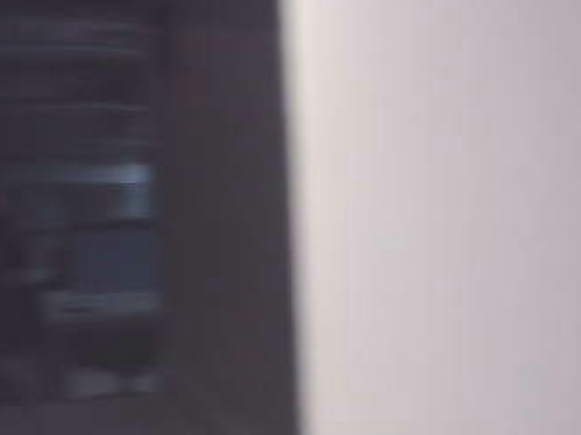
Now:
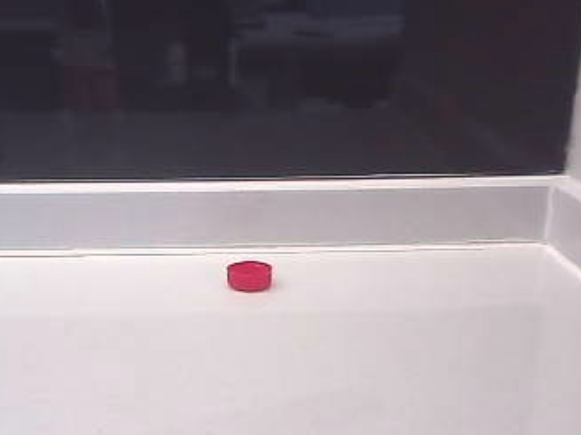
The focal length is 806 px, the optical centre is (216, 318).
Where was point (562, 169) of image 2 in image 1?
out of view
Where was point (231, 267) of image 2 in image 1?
out of view
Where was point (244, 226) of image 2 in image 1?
out of view
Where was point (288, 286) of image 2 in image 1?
out of view
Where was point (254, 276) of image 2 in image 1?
out of view
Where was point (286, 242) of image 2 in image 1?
out of view
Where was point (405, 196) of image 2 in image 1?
out of view
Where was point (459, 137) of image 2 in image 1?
out of view
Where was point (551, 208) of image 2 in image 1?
out of view
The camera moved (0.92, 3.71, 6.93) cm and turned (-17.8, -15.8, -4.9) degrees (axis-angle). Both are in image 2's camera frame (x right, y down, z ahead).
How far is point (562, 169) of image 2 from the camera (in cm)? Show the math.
Same point in image 1: out of view, so can't triangulate
Estimated depth ≈ 62.5 cm
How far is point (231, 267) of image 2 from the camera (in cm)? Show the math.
Same point in image 1: out of view, so can't triangulate
Estimated depth ≈ 56.9 cm
